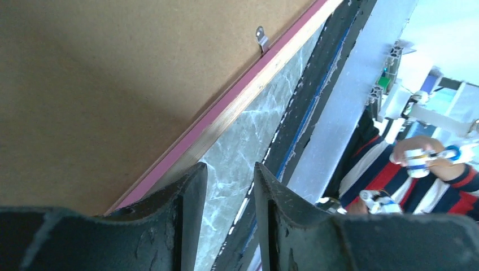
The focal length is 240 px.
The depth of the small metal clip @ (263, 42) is 160 mm.
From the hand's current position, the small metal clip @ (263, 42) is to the right.
